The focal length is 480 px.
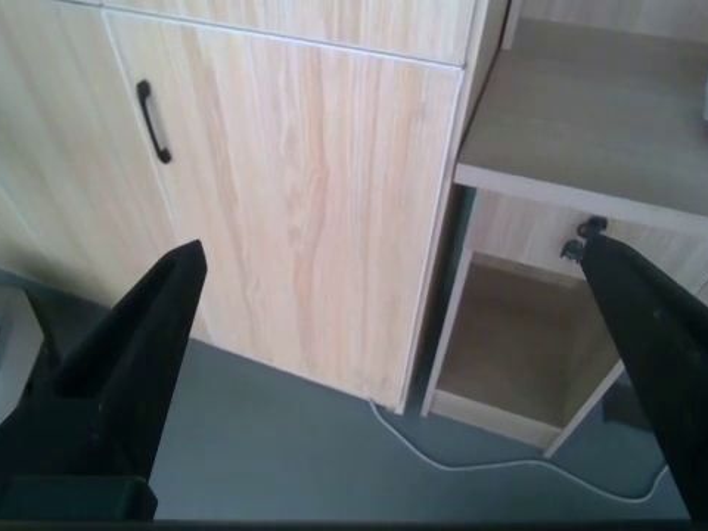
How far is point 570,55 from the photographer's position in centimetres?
75.4

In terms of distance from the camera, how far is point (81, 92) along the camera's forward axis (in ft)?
2.27

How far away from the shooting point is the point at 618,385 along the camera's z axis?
1.16m

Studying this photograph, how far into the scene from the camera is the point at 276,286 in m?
0.86

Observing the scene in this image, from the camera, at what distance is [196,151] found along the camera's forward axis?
69.7cm

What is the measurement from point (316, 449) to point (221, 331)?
33.1 centimetres

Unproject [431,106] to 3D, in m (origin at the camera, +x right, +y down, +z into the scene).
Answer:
(0.085, -0.173, 0.538)

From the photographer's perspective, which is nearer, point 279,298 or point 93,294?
point 279,298

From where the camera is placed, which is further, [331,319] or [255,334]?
[255,334]

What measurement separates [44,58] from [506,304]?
101.1 centimetres

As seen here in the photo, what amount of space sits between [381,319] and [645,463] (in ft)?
2.32

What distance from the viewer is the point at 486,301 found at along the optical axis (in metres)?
1.16

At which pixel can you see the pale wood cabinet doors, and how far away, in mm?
(303,176), 665 mm

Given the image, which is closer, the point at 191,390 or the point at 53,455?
the point at 53,455

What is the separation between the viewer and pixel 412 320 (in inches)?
31.77

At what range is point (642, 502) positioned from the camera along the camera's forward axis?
0.99 metres

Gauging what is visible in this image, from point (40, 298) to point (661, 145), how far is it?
140.4 cm

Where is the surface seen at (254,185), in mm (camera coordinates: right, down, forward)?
(-145, -114, 706)
